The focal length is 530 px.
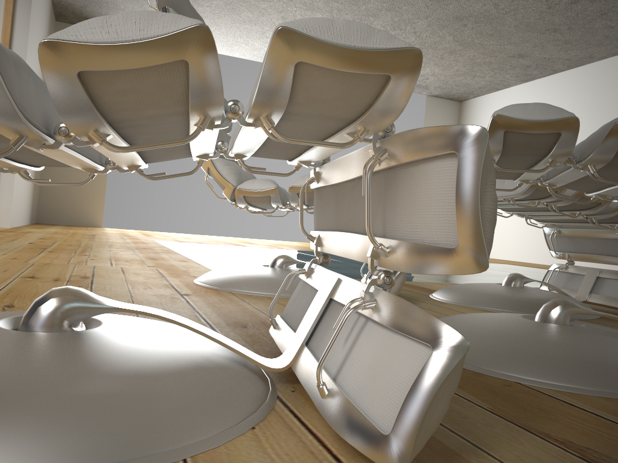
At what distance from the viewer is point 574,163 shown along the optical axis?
894 millimetres

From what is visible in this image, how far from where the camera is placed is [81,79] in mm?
401

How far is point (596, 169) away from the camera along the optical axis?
33.9 inches

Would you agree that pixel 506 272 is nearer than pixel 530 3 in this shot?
Yes

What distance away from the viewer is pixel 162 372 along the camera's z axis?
21.2 inches

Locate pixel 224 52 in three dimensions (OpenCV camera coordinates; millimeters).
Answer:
(-1122, -2170, 7128)

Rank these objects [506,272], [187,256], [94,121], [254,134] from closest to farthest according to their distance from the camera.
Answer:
[94,121] → [254,134] → [187,256] → [506,272]

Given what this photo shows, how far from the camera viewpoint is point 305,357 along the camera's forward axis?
0.64 m

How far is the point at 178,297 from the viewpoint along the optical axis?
4.48ft

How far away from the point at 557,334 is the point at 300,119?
645mm

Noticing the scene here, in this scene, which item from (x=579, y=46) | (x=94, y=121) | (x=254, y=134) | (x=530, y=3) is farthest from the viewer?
(x=579, y=46)

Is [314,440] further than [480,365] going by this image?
No

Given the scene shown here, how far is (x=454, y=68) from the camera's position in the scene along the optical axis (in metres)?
6.98

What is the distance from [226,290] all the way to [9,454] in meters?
1.17

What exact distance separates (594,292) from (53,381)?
189 cm

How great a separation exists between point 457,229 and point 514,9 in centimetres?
538

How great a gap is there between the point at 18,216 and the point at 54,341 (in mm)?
4928

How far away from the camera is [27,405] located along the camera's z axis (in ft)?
1.44

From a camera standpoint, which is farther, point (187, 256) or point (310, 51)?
point (187, 256)

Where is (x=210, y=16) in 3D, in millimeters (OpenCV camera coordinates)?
(-1089, -2198, 5906)

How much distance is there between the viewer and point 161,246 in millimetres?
3577

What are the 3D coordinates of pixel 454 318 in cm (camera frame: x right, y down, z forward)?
(29, 21, 107)

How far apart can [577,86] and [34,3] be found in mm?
5968
